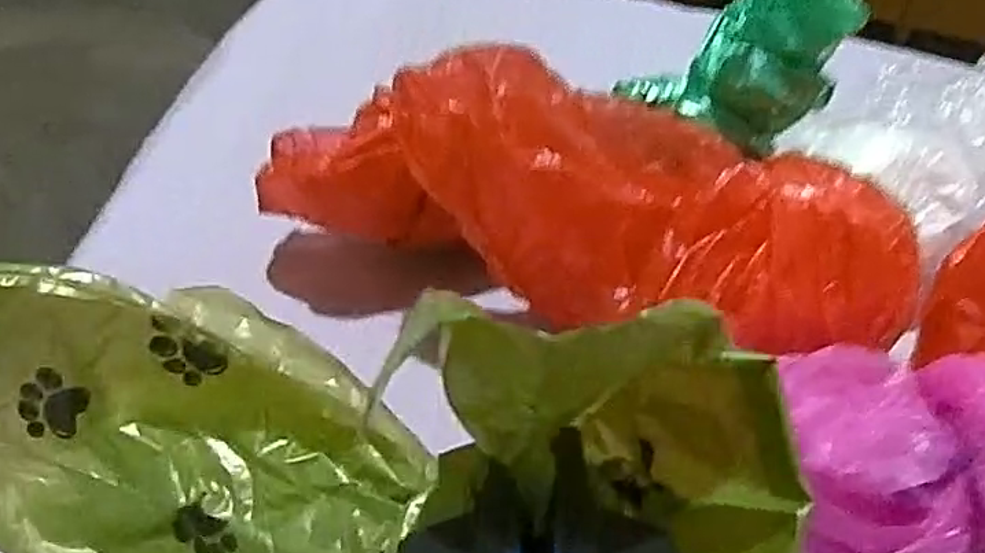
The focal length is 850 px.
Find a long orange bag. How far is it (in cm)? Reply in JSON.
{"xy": [594, 206], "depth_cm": 19.9}
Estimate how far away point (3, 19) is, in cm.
142.5
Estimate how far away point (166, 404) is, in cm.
13.7
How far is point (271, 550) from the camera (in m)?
0.130
